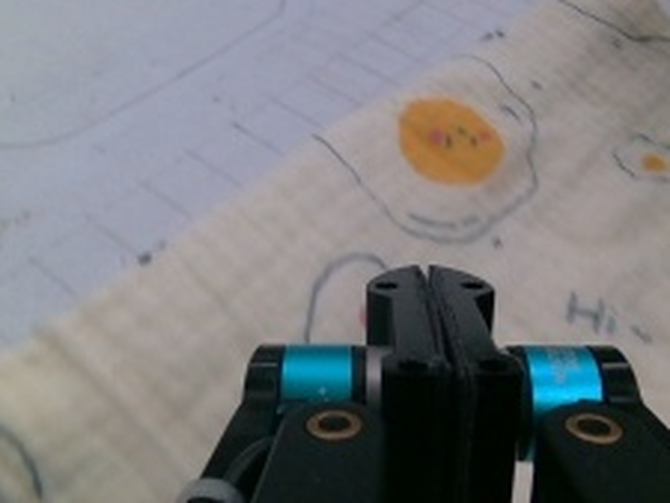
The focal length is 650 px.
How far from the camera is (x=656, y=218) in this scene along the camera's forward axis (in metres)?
0.211

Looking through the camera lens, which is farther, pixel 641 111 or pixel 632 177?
pixel 641 111

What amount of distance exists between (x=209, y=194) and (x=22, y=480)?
95mm

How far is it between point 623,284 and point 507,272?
36mm

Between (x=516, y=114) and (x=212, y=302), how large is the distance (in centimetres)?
13.7

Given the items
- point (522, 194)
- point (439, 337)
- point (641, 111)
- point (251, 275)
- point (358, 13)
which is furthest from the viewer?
point (358, 13)

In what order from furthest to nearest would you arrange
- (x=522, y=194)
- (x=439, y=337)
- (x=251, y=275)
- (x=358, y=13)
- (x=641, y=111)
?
(x=358, y=13) > (x=641, y=111) > (x=522, y=194) > (x=251, y=275) > (x=439, y=337)

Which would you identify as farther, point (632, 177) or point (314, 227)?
point (632, 177)

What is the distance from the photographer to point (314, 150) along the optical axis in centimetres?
21.5

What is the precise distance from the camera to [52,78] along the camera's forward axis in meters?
0.228

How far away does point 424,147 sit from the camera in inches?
8.72

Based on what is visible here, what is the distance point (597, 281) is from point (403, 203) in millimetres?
63

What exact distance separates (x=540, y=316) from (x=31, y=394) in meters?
0.132

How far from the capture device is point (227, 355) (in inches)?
6.38

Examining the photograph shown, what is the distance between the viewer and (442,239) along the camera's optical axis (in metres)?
0.195

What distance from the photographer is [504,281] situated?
186 millimetres

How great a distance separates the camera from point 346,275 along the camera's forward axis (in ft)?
0.600

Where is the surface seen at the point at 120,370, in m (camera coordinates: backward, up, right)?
(-0.156, -0.029, -0.052)

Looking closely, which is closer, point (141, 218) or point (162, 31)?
point (141, 218)

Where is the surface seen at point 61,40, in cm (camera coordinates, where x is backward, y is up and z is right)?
(-24.3, 7.6, -9.9)

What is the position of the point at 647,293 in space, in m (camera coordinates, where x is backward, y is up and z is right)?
(-0.189, -0.013, 0.094)

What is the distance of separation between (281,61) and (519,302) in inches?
5.13

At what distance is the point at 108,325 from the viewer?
0.164 metres
